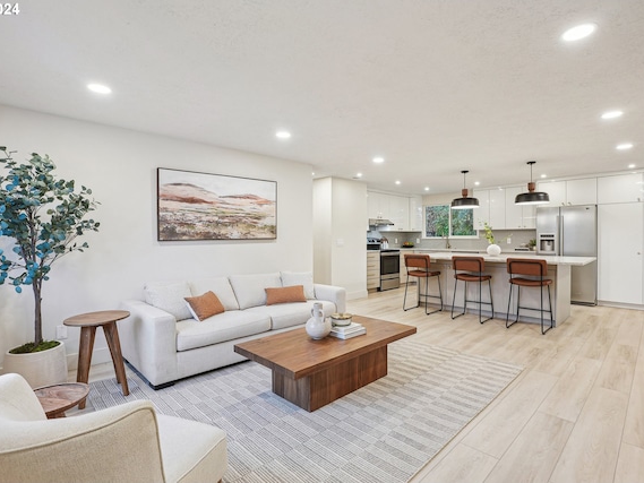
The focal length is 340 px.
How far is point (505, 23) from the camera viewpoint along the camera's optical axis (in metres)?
1.80

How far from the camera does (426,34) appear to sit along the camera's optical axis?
191cm

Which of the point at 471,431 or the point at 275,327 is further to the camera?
the point at 275,327

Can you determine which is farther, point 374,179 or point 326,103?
point 374,179

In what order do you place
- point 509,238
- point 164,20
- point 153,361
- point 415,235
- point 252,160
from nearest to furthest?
point 164,20
point 153,361
point 252,160
point 509,238
point 415,235

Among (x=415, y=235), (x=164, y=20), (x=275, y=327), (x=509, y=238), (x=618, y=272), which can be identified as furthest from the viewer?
(x=415, y=235)

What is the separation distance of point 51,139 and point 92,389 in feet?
7.61

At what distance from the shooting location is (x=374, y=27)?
1.86m

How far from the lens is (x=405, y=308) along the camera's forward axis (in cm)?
588

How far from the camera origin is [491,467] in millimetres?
1851

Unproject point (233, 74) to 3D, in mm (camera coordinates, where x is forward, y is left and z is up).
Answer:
(2432, 633, 1207)

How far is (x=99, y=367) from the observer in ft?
11.1

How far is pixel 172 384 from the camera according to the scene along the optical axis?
117 inches

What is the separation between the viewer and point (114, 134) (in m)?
3.54

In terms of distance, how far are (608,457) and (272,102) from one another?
11.1ft

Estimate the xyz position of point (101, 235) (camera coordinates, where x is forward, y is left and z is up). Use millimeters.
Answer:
(3441, 2222, 58)

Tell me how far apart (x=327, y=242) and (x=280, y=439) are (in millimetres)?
4542

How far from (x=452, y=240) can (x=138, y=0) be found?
8.31 m

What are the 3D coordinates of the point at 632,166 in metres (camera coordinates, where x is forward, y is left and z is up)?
(5.33, -5.06, 1.22)

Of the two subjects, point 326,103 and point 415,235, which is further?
point 415,235

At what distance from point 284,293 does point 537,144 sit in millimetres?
3618

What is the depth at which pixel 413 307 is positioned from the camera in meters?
6.00

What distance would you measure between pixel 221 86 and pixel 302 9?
1.14 metres
